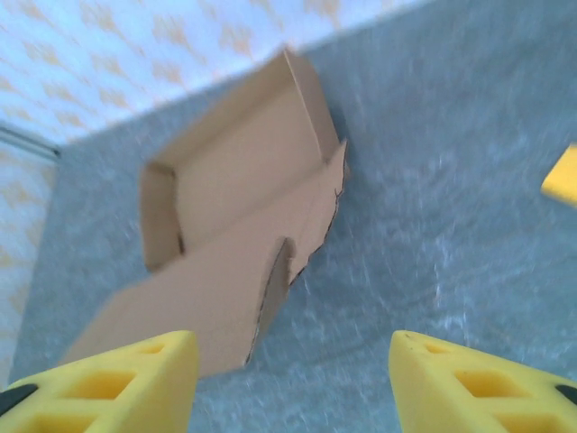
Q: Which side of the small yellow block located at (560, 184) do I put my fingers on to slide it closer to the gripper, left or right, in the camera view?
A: Right.
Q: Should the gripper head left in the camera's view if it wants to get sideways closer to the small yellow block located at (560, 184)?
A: No.
